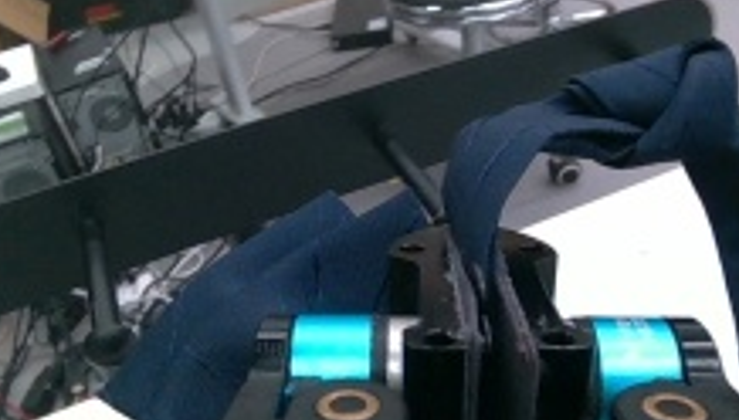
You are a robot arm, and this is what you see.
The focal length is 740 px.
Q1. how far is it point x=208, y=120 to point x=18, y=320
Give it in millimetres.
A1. approx. 731mm

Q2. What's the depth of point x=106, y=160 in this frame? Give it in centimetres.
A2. approx. 157.4cm

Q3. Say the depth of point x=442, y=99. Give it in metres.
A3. approx. 0.171m

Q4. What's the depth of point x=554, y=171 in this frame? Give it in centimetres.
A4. approx. 155.5cm

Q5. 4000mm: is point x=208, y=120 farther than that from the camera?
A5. no

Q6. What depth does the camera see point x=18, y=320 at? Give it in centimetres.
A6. approx. 151.7cm

